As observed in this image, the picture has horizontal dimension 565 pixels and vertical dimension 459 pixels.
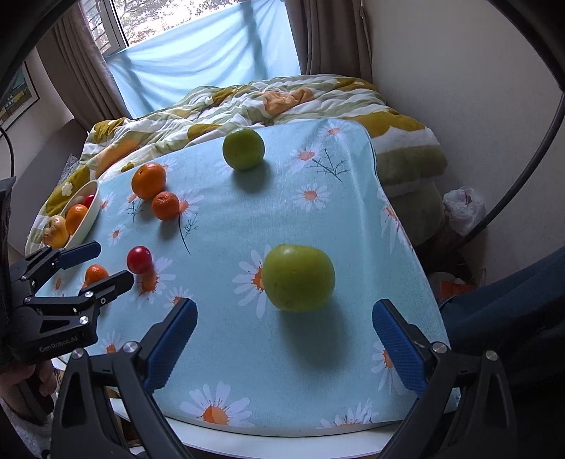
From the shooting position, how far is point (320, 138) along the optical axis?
0.28 meters

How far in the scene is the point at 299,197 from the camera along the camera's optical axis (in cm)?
23.1

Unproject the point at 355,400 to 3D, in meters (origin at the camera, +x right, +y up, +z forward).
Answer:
(0.052, -0.113, 0.118)

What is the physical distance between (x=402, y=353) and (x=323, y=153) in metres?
0.25

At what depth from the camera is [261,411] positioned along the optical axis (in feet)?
0.41

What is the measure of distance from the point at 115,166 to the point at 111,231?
2.256 feet

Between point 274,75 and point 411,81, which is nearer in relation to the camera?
point 411,81

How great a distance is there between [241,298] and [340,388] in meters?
0.11

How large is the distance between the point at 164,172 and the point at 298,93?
0.73m

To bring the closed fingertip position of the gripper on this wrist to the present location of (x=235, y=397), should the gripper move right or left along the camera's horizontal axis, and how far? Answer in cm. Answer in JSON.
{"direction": "left", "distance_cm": 3.8}

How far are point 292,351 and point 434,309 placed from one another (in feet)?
0.34

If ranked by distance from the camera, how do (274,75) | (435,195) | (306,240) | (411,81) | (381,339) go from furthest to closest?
1. (274,75)
2. (411,81)
3. (435,195)
4. (306,240)
5. (381,339)

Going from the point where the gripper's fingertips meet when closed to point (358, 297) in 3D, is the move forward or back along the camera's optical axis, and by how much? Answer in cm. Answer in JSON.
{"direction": "forward", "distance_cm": 3.3}

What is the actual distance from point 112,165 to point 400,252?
3.540ft

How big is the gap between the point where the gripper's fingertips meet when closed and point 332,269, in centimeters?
3.9

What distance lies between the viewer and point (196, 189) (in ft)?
0.89

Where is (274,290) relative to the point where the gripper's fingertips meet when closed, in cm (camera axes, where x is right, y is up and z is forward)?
(-0.7, 0.4, 1.2)

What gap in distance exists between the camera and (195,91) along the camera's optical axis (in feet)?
3.33

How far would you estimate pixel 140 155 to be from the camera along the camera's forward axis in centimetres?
68.6

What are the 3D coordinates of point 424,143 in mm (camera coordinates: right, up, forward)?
(312, 216, 369)

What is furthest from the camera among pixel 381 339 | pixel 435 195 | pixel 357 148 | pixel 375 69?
pixel 375 69

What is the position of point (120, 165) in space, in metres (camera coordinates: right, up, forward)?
(-0.689, 0.323, 0.684)

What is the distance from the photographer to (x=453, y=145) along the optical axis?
1.666 feet

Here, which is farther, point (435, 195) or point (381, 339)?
point (435, 195)

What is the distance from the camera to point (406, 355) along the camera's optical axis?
0.07 meters

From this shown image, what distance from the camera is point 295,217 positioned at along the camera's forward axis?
217mm

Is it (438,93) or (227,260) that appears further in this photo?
(438,93)
